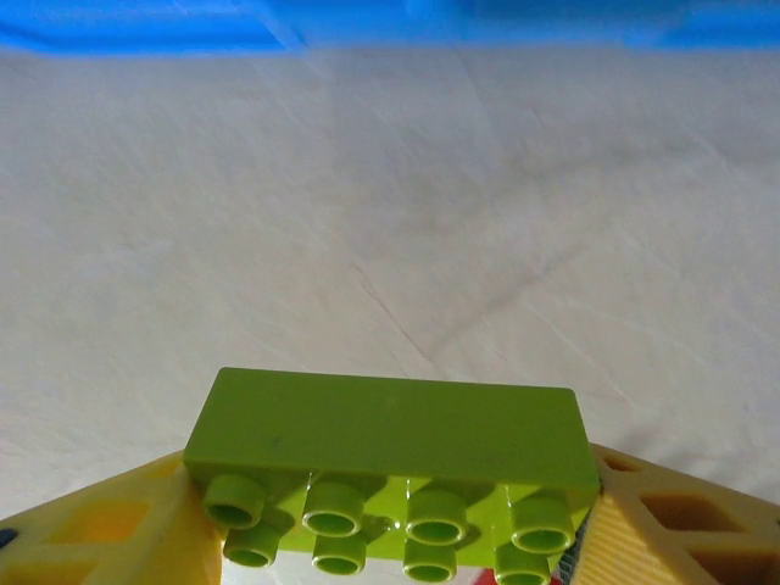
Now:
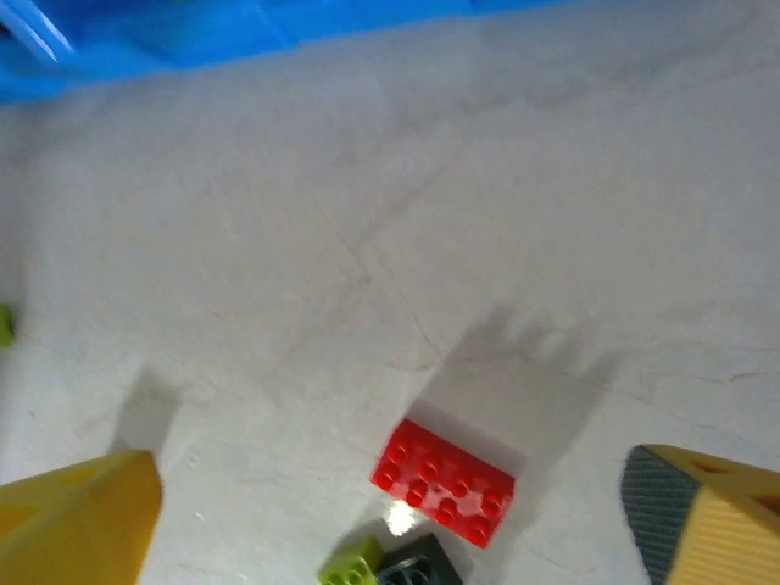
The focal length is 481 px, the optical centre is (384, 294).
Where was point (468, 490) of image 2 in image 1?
out of view
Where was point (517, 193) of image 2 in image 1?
[683, 286]
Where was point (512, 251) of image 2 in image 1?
[664, 362]
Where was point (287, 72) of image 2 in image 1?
[311, 65]
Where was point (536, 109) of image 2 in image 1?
[731, 165]
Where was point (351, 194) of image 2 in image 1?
[428, 275]
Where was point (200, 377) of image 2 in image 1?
hidden
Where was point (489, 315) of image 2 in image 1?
[621, 438]
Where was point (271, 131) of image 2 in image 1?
[286, 166]
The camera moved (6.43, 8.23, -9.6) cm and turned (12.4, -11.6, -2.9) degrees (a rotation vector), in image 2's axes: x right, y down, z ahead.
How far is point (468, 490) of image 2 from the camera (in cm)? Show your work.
Same point in image 1: out of view, so can't triangulate
Estimated depth: about 21.9 cm
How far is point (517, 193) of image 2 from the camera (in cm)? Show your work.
Same point in image 1: (683, 286)
Lens distortion: small
Corrected for the turn = (683, 286) rotated by (-12.4, 11.6, 2.9) degrees = (848, 421)
Disparity in x = 848 - 517 = 331 px
Pixels from centre = 848 - 384 = 464 px
Depth = (focal length * move right - pixels from centre * move ahead) / disparity = (481 * 6.43 - 464 * (-9.6)) / 331 = (3092.83 - (-4454.4)) / 331 = 7547.23 / 331 = 22.8 cm
